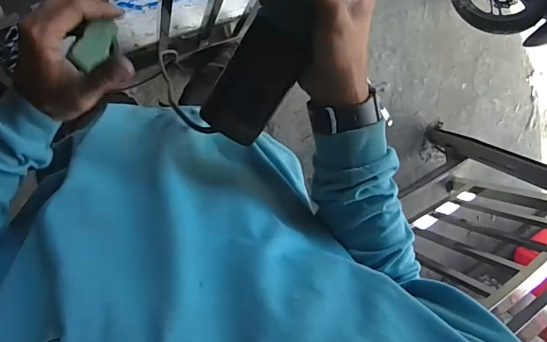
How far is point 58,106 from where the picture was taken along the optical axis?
0.321 m

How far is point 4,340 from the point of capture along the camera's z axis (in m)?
0.214

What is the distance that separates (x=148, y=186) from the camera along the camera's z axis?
37.1cm

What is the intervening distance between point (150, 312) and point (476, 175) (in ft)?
6.863

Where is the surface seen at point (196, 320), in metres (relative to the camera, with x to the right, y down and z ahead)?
(-0.042, 0.087, 0.238)

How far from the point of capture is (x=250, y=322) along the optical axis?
24.4 cm

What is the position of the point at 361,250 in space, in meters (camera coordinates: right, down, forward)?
(0.085, 0.077, 0.409)

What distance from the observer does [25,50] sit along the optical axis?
31.1 cm

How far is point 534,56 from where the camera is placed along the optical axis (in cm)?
208.9

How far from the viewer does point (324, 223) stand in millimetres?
429

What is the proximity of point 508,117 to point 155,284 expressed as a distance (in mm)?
2309

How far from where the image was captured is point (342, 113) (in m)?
0.376

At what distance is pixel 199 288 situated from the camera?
268 millimetres

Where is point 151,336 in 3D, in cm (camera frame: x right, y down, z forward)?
(-6.3, 9.2, 22.0)
